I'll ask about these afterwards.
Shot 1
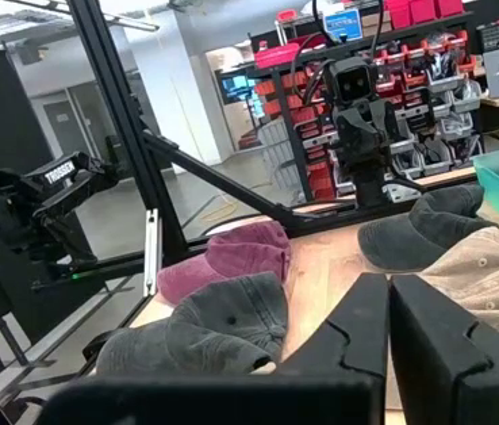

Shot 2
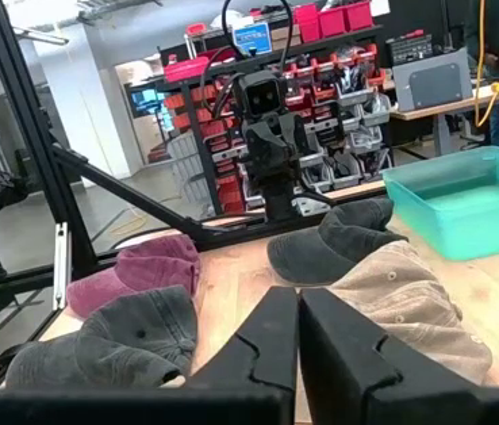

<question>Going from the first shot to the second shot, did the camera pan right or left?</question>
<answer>right</answer>
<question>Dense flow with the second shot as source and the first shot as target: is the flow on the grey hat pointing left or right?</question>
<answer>right</answer>
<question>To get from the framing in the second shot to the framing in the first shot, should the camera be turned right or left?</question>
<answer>left</answer>
